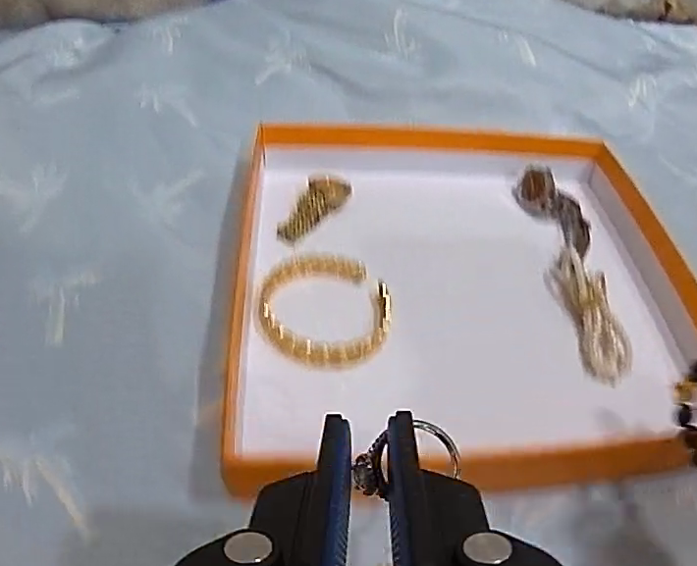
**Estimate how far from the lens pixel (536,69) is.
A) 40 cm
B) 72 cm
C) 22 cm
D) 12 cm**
A

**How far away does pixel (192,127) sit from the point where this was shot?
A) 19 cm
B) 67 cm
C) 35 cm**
C

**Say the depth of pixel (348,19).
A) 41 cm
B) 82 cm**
A

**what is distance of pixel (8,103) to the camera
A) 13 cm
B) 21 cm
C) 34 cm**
C

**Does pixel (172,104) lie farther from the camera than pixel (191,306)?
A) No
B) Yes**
B

